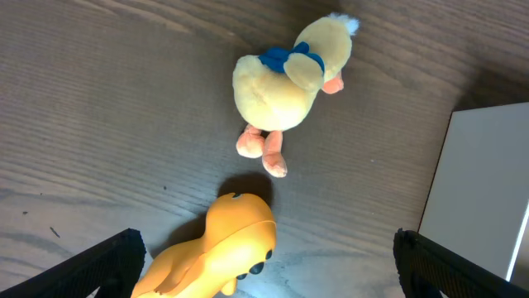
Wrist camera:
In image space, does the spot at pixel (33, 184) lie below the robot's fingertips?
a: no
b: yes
a: no
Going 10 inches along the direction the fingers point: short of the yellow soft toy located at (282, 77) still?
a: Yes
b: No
b: No
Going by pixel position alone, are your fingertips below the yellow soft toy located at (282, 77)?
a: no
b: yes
b: yes
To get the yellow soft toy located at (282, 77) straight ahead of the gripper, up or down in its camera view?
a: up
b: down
a: up
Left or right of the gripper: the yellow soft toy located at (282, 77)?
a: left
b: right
b: right
